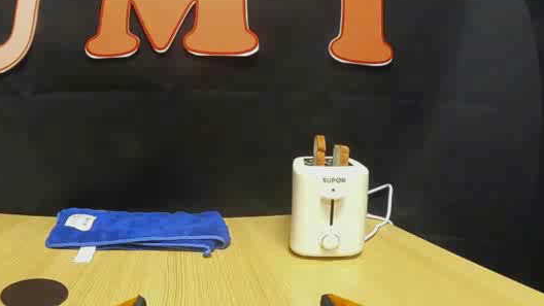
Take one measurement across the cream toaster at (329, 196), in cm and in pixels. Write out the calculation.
Actual size ≈ 12.1 cm
Edges: (291, 195), (368, 198)
Size in pixels = sqrt((368 - 291)^2 + (198 - 195)^2) = 77 px
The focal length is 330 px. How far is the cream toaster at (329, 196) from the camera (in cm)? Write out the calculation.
Depth = focal length * actual size / size in pixels = 330 * 12.1 / 77 = 51.9 cm
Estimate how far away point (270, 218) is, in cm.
72.2
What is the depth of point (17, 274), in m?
0.371
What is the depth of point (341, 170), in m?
0.475
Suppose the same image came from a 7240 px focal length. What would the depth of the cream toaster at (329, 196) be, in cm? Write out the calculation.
Depth = focal length * actual size / size in pixels = 7240 * 12.1 / 77 = 1137.7 cm
